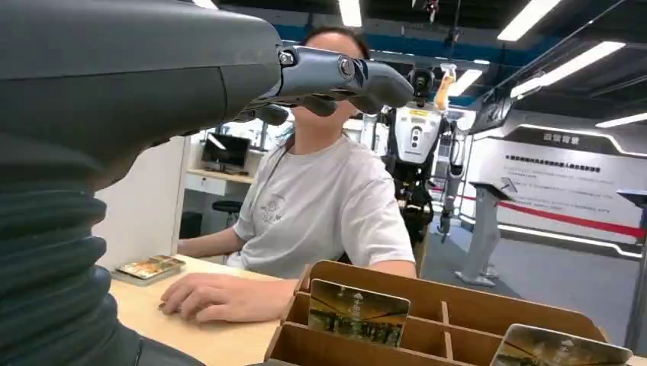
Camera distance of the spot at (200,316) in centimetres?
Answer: The depth is 38.7 centimeters.
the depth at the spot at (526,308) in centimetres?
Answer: I'd say 21.1 centimeters.
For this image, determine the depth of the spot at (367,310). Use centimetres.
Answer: It's roughly 17.4 centimeters from the lens.
